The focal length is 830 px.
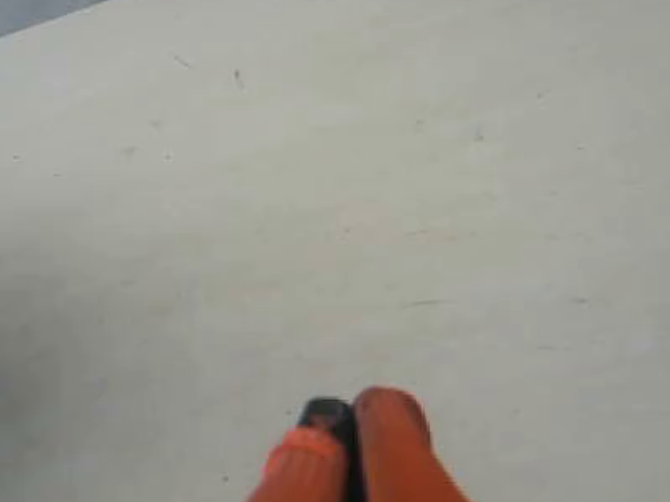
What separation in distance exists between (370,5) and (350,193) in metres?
0.181

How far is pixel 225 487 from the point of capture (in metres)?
0.309

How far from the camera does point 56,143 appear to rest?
53.2 centimetres

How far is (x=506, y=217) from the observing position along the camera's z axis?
357 mm

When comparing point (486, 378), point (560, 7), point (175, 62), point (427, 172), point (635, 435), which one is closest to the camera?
point (635, 435)

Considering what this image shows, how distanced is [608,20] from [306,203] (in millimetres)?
187

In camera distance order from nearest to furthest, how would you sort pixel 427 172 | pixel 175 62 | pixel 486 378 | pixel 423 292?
pixel 486 378 → pixel 423 292 → pixel 427 172 → pixel 175 62

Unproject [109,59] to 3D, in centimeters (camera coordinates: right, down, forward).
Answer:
(-16.0, -13.6, 59.5)

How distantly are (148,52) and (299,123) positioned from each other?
179 mm

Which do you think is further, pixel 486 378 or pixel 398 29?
pixel 398 29

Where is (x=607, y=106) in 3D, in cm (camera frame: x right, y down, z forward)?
(12.8, -6.8, 38.5)

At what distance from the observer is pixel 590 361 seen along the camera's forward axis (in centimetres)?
29.3

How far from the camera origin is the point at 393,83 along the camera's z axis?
457mm

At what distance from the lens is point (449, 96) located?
43.1cm

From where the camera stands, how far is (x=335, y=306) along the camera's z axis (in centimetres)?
35.4

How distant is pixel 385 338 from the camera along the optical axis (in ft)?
1.088

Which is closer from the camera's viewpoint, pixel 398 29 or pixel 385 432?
pixel 385 432

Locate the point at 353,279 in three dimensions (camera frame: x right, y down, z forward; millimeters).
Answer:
(8, 12, 361)

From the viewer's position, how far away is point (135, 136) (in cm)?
50.7

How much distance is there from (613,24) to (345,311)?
217 millimetres

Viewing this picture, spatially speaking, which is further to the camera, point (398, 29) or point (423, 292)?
point (398, 29)

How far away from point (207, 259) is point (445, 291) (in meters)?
0.126
